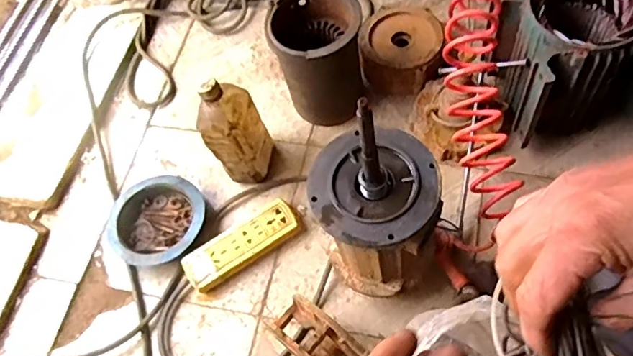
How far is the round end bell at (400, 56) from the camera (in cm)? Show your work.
Edges: (400, 5), (400, 96)
Actual size ≈ 16.2 cm
Size in the image = 96 - 5 = 91 px
Focal length ≈ 510 px
Distance from the camera = focal length · actual size / size in the image = 510 · 16.2 / 91 = 90.8 cm
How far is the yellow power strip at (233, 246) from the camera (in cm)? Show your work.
Edges: (187, 279), (294, 209)
Actual size ≈ 19.8 cm
Size in the image = √((294 - 187)² + (279 - 209)²) = 128 px
Distance from the camera = focal length · actual size / size in the image = 510 · 19.8 / 128 = 78.9 cm
